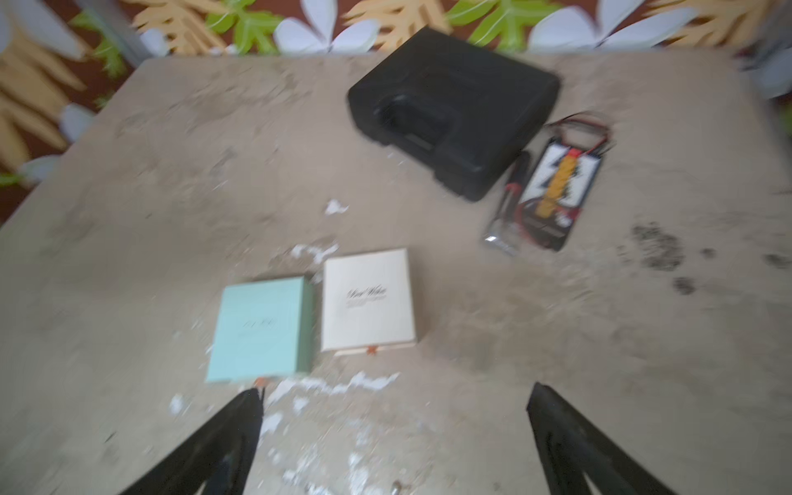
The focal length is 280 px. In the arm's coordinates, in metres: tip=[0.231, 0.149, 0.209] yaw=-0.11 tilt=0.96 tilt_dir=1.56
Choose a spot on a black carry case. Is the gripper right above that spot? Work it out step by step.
Black carry case: pixel (452, 102)
Spot straight below the gripper: (422, 407)
Offset right in the image ≈ 0.052 m
Offset up in the image ≈ 0.317 m
Image right, in the arm's axes = (cos(yaw), sin(yaw)) = (cos(-0.11), sin(-0.11)) = (0.994, -0.110)
Image up, in the arm's axes = (-sin(yaw), cos(yaw)) = (0.110, 0.994)
Move = offset right × image right + offset up × image up = 0.052 × (0.994, -0.110) + 0.317 × (0.110, 0.994) = (0.087, 0.309) m
Goal = tip + move = (0.231, 0.149) + (0.087, 0.309) = (0.318, 0.458) m
Length of the move = √(0.087² + 0.309²) = 0.321 m
Lined up (within 0.02 m)? 0.321 ≥ 0.02, so no
